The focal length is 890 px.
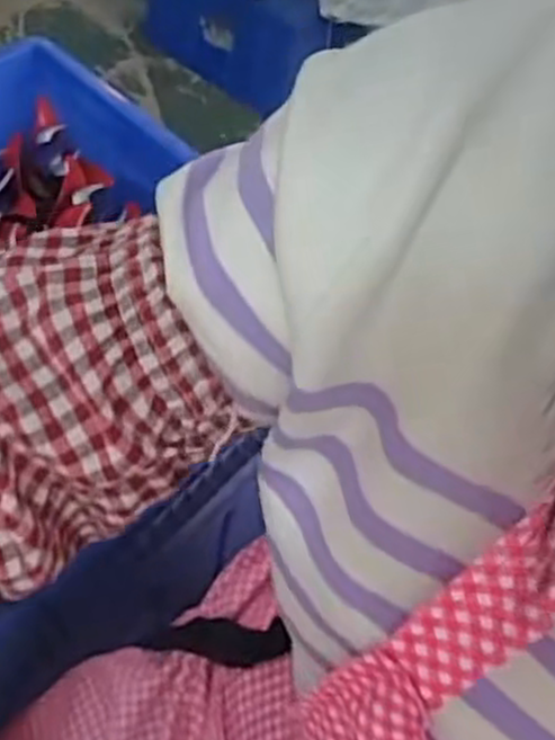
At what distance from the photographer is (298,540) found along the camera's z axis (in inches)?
11.60

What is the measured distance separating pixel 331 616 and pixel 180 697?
0.900ft

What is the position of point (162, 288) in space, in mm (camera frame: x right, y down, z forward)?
(-36, -26, 274)

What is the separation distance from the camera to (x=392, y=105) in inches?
9.25

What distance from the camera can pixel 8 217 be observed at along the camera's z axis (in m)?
0.855

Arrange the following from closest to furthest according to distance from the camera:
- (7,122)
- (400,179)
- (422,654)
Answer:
(400,179), (422,654), (7,122)

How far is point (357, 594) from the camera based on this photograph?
28.2cm

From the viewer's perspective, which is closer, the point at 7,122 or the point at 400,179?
the point at 400,179

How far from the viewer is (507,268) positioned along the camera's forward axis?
0.228 m

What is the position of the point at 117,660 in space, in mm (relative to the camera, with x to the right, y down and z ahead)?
(-100, 174, 567)

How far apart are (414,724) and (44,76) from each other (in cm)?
76.8

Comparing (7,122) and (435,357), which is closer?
(435,357)

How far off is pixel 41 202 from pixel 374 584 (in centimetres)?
75.2

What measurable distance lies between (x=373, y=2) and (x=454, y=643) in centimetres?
135.4

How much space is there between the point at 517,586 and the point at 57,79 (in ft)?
2.470

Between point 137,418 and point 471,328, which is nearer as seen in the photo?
point 471,328

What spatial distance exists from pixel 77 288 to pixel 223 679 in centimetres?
29.6

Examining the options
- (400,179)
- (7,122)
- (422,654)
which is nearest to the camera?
(400,179)

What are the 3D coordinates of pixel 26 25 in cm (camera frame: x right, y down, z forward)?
(-53.2, -73.7, 176.6)

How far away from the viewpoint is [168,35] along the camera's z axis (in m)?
1.750

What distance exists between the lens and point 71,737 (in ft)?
1.806

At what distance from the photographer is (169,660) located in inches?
21.54

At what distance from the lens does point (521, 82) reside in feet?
0.731
